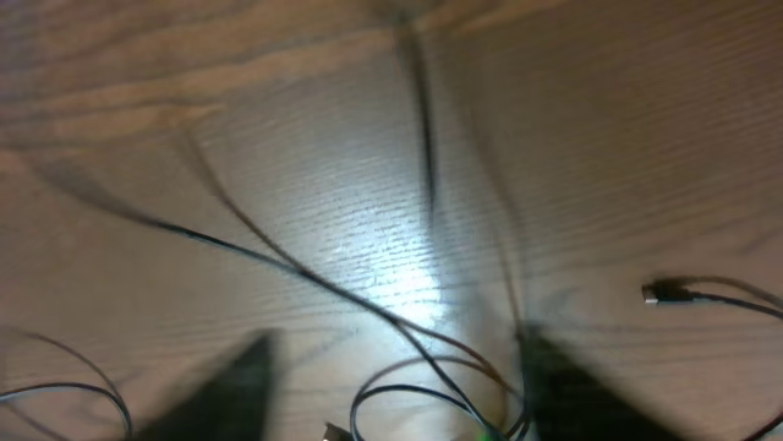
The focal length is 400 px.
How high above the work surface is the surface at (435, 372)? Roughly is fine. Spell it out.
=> Zero inches
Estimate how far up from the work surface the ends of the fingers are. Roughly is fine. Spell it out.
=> Seven inches
